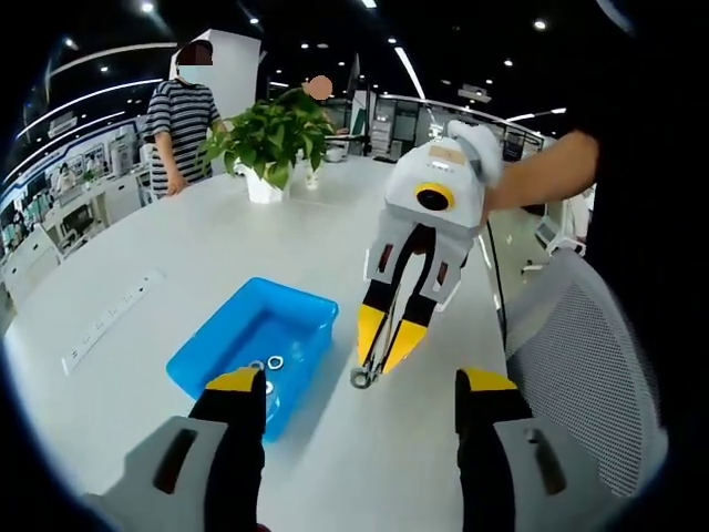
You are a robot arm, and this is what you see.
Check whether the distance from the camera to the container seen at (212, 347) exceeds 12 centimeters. yes
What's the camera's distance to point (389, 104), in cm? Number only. 455.8
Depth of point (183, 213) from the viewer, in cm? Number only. 57.5
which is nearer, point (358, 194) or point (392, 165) point (358, 194)
